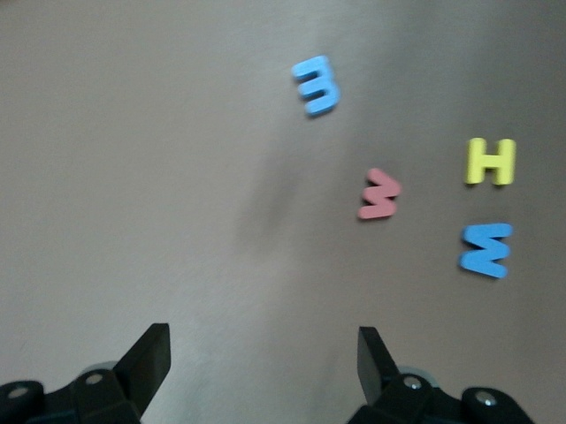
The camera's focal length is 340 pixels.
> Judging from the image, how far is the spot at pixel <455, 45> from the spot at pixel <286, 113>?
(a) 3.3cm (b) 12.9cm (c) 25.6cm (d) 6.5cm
b
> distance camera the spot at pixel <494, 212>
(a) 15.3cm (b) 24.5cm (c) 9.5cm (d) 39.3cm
b
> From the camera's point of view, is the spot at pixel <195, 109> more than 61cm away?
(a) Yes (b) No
b
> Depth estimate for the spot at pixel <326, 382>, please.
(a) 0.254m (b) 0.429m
a
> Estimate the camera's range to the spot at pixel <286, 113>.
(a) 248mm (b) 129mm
a
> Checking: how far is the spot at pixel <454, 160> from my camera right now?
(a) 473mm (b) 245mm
b
